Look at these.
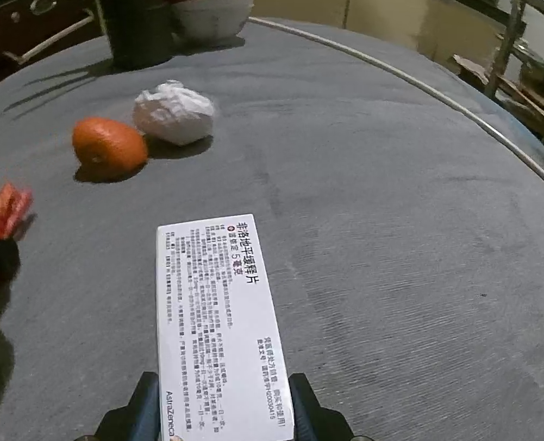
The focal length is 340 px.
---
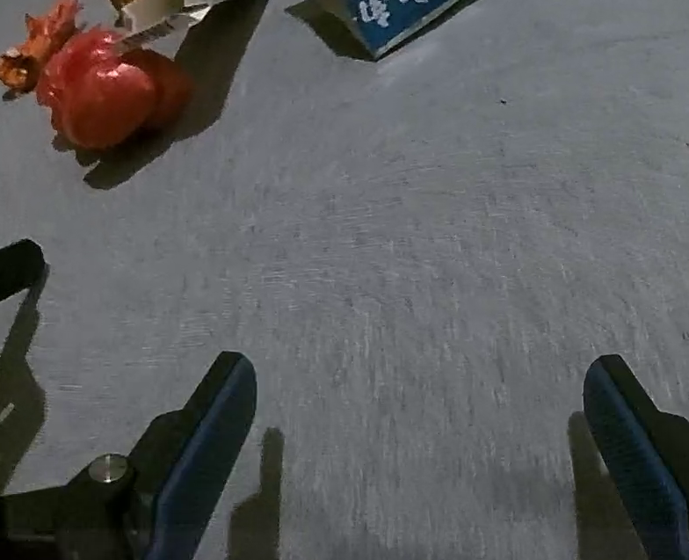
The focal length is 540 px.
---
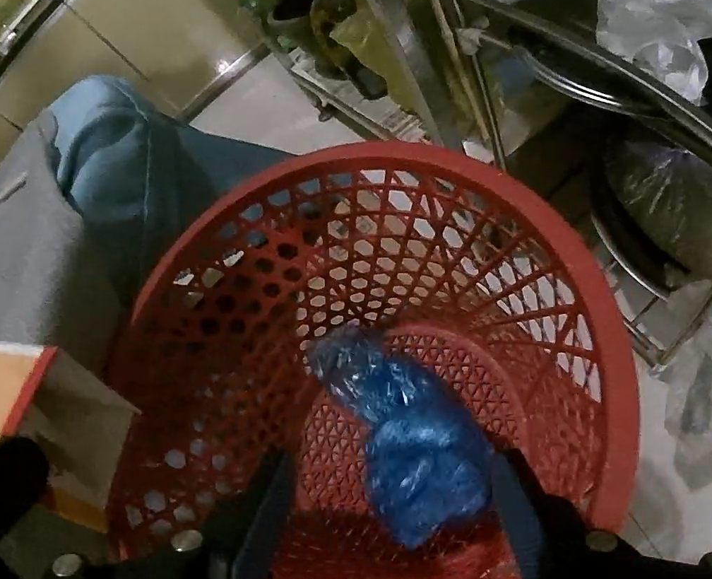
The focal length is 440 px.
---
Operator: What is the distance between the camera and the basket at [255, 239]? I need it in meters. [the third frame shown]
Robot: 0.231 m.
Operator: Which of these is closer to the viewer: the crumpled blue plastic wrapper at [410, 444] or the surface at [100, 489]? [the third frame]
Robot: The surface at [100, 489].
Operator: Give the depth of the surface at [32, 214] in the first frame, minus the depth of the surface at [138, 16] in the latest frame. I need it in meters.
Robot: -0.934 m.
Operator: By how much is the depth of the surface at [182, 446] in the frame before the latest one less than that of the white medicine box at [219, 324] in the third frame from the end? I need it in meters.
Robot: 0.025 m.
